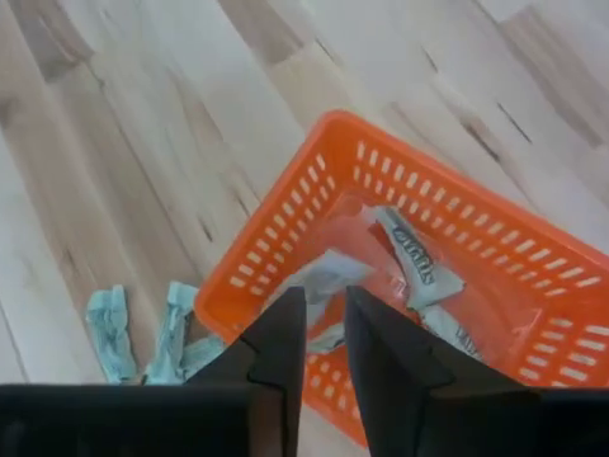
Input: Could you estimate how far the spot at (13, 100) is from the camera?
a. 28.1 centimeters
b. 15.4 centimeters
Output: a
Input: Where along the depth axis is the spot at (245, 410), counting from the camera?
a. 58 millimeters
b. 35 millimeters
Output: b
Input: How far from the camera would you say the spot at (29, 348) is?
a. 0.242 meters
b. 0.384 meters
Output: a
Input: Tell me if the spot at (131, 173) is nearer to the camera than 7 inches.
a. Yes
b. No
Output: b
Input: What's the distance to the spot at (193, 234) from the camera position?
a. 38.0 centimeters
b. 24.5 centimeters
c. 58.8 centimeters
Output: b
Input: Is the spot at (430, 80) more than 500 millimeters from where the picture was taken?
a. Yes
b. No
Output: b
